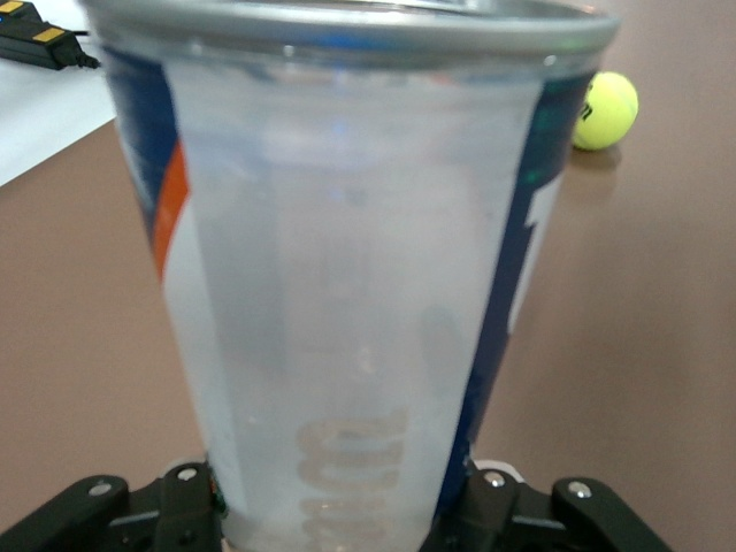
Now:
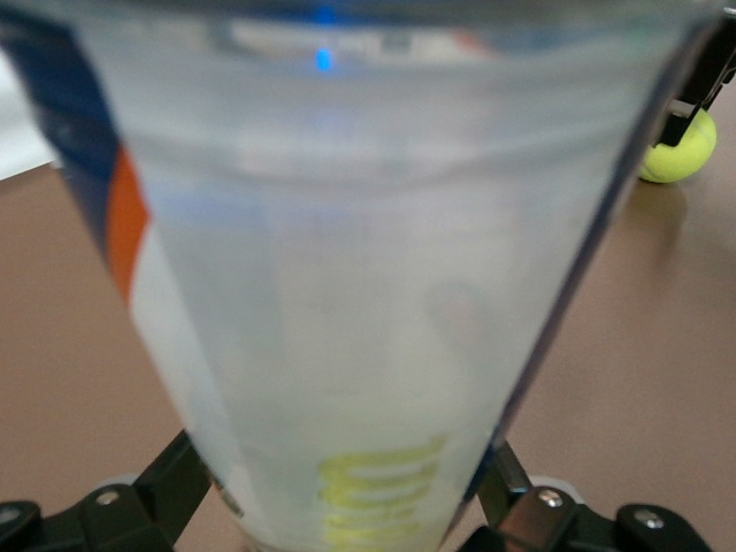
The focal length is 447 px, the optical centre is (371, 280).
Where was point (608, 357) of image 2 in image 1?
[561, 334]
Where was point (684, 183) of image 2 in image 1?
[613, 148]
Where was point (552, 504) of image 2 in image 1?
on the gripper
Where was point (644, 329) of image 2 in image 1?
[588, 303]
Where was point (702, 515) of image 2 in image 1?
[642, 463]
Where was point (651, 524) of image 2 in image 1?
on the gripper
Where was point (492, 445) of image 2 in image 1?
on the gripper
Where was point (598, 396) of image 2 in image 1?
[555, 373]
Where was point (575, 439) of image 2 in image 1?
[540, 417]
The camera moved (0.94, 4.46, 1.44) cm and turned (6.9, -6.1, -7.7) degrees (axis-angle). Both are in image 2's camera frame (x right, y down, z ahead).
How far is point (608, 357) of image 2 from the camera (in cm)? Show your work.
Match in image 1: (561, 334)
Lens distortion: small
Corrected for the turn = (561, 334) rotated by (-6.9, 6.1, 7.7) degrees = (612, 425)
Shift in y = 425 - 357 = 68 px
Pixels from centre = 425 - 280 = 145 px
Depth = (focal length · move down - pixels from centre · move ahead) / shift = (447 · 4.46 - 145 · 1.44) / 68 = (1993.62 - 208.8) / 68 = 1784.82 / 68 = 26.2 cm
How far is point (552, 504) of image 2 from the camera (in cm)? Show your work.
Match in image 1: it moves with the camera, so can't triangulate
Estimated depth ≈ 10.3 cm
